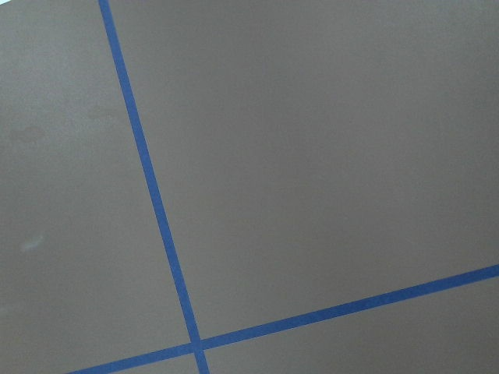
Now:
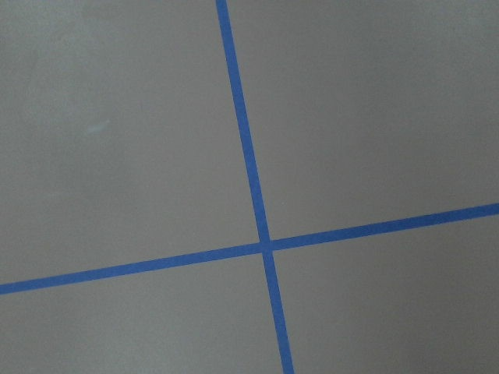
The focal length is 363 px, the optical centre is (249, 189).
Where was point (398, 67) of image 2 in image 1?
[303, 165]
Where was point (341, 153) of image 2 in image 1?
[259, 252]
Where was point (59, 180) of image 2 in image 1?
[2, 295]
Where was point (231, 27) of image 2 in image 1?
[145, 139]
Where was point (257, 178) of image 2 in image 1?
[183, 280]
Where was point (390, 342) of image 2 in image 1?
out of view
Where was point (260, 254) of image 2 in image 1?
[192, 354]
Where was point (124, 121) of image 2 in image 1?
[55, 235]
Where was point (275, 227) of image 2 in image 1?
[205, 327]
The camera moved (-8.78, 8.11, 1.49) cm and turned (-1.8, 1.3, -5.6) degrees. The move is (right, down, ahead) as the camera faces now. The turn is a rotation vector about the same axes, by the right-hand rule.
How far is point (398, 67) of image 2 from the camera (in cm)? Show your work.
Same point in image 1: (303, 165)
Lens distortion: small
Corrected for the turn = (303, 165) rotated by (1.8, -1.3, 5.6) degrees = (297, 159)
Shift in x = 297 − 398 = -101 px
Pixels from centre = 297 − 249 = 48 px
Depth = (focal length × move right − pixels from centre × move ahead) ÷ shift = (363 × (-8.78) − 48 × 1.49) ÷ (-101) = (-3187.14 − 71.52) ÷ (-101) = -3258.66 ÷ (-101) = 32.3 cm
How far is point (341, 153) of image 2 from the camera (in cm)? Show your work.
Same point in image 1: (259, 252)
Lens distortion: small
Corrected for the turn = (259, 252) rotated by (1.8, -1.3, 5.6) degrees = (245, 241)
Shift in x = 245 − 341 = -96 px
Pixels from centre = 245 − 249 = -4 px
Depth = (focal length × move right − pixels from centre × move ahead) ÷ shift = (363 × (-8.78) − (-4) × 1.49) ÷ (-96) = (-3187.14 − (-5.96)) ÷ (-96) = -3181.18 ÷ (-96) = 33.1 cm
